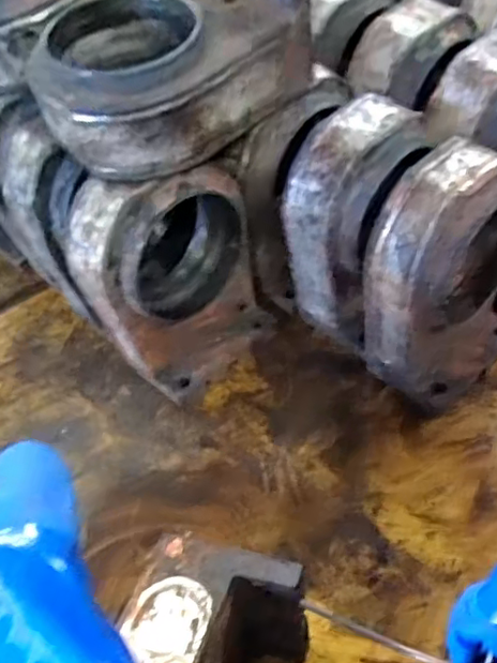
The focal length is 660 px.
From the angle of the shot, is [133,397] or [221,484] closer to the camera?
[221,484]

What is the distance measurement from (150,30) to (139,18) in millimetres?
17

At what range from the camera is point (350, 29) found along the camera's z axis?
109.1cm

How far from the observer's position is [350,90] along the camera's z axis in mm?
1024

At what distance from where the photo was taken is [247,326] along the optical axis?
3.418 ft

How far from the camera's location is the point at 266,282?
1.085 metres

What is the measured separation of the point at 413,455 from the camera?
0.874m

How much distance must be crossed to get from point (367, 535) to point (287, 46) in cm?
58.9

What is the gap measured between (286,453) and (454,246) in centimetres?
35.1

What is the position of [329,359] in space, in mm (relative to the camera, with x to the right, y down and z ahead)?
(123, 47, 996)

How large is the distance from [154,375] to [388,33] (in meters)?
0.586

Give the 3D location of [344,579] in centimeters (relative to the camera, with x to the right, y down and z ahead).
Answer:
(11.8, 30.9, 77.3)

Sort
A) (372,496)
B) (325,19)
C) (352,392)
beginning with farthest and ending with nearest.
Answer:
1. (325,19)
2. (352,392)
3. (372,496)

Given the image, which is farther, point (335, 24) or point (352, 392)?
point (335, 24)

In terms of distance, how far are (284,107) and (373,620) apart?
0.638m

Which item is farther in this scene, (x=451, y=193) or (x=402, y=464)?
(x=402, y=464)

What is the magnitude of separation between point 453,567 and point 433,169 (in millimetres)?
472

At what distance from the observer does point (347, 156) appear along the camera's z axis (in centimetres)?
84.1

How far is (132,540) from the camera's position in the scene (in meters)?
0.841

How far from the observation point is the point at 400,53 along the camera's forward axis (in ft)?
3.285

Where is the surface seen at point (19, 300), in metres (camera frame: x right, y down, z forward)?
(-0.385, -0.041, 1.200)

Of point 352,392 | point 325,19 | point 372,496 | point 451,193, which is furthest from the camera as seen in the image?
point 325,19

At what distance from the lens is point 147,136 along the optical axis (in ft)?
2.567
